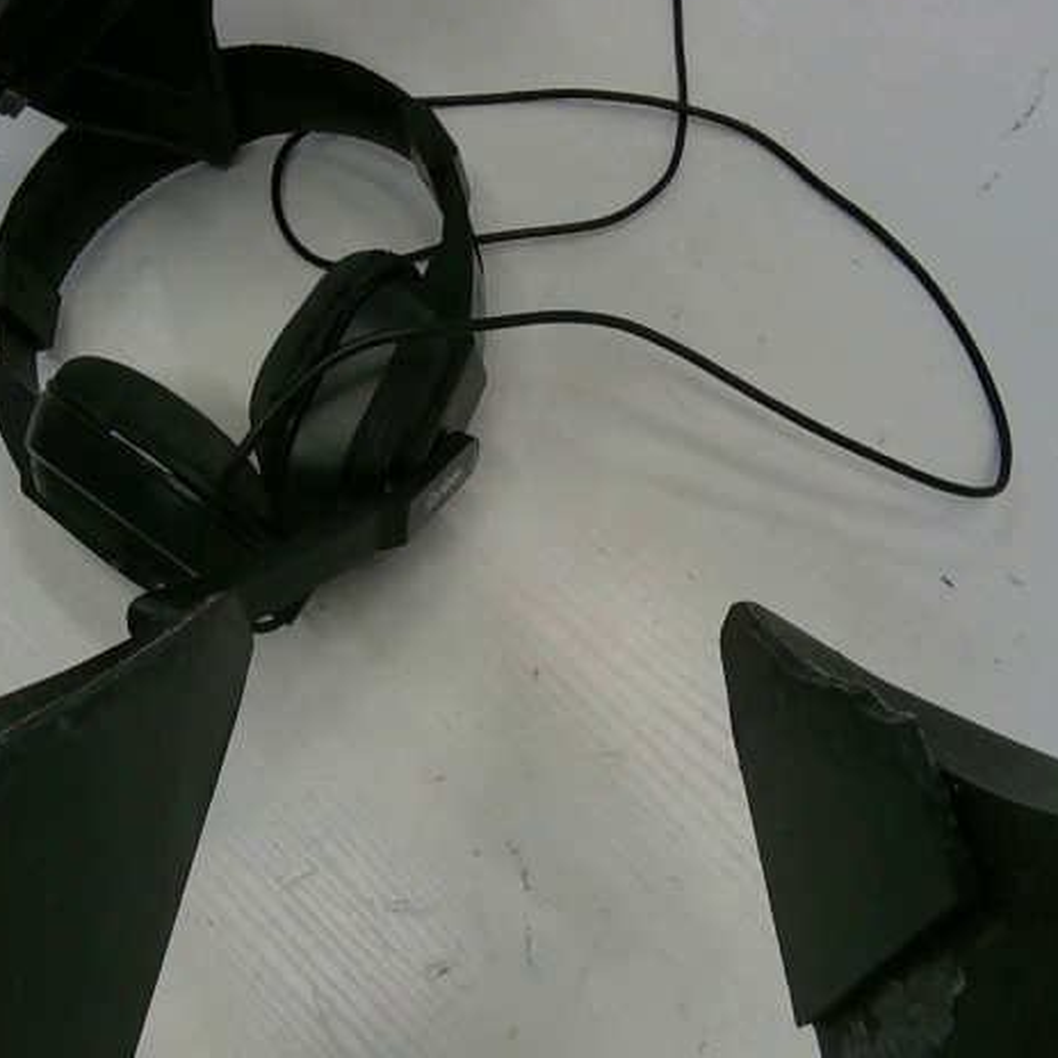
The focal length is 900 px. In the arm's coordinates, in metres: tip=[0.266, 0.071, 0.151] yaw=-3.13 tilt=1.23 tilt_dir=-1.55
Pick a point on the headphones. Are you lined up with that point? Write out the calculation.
Headphones: at (365, 452)
Spot straight below the gripper: (510, 724)
Gap right in the picture ≈ -0.036 m
Gap up in the picture ≈ 0.063 m
Picture right, in the arm's axes = (cos(yaw), sin(yaw)) = (cos(-3.13), sin(-3.13)) = (-1.000, -0.012)
Picture up, in the arm's axes = (-sin(yaw), cos(yaw)) = (0.012, -1.000)
Move = gap right × picture right + gap up × picture up = -0.036 × (-1.000, -0.012) + 0.063 × (0.012, -1.000) = (0.037, -0.063) m
Target = tip + move = (0.266, 0.071) + (0.037, -0.063) = (0.303, 0.008) m
Distance to move = √(0.037² + (-0.063)²) = 0.073 m
Lined up (within 0.02 m)? 0.073 ≥ 0.02, so no
